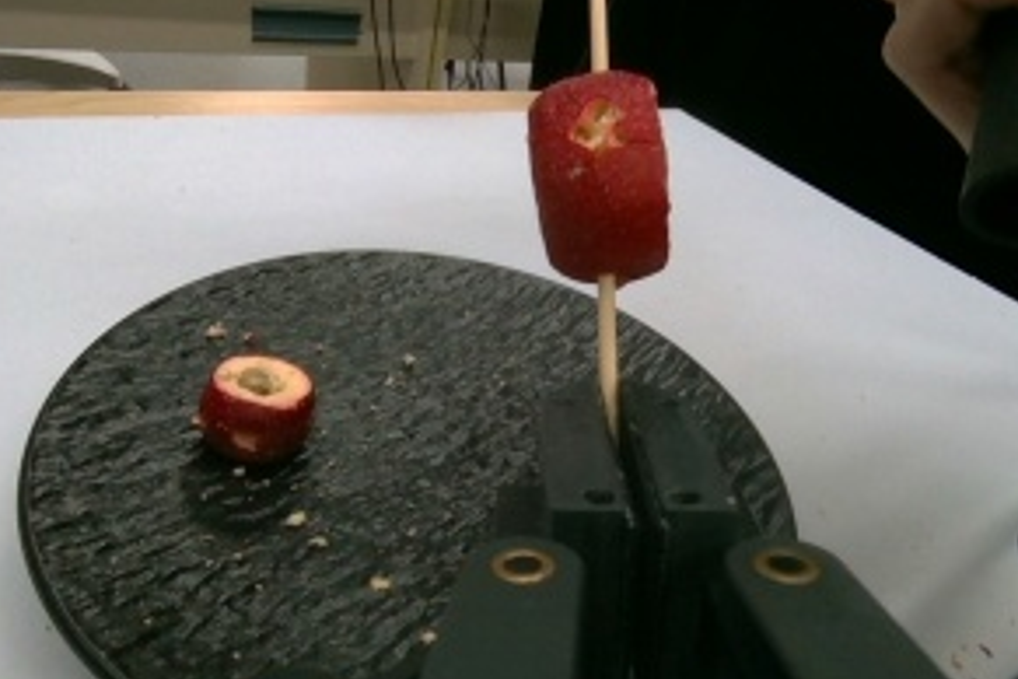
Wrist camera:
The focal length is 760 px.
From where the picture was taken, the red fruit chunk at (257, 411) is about 199 mm away.
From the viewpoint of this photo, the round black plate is 179 mm away.
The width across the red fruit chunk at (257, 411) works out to 29 mm.
